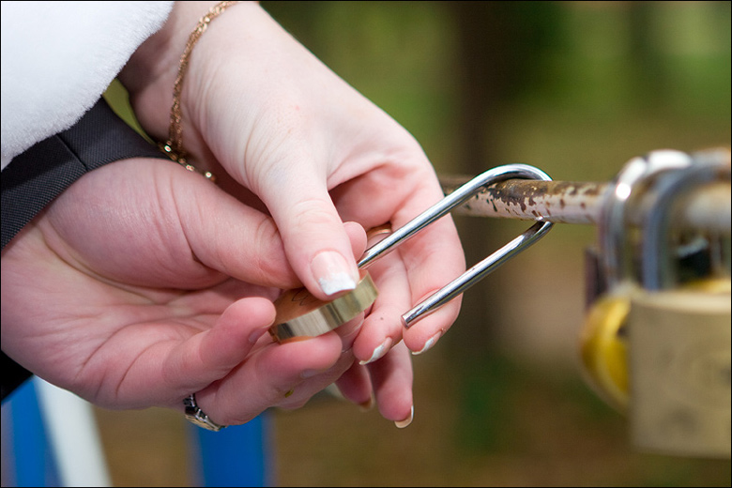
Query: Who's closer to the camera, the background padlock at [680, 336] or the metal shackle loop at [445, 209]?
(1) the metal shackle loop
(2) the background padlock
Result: 2
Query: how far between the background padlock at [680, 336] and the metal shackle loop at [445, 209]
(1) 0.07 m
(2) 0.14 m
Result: 1
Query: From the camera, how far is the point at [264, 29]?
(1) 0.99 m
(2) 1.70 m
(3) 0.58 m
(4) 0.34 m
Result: 4
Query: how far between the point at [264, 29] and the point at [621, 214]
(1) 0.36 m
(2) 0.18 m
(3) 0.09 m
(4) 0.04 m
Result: 2
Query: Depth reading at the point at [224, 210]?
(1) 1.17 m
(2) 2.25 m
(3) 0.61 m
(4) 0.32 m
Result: 4
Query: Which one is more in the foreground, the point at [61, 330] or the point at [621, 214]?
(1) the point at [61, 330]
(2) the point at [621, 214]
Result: 2
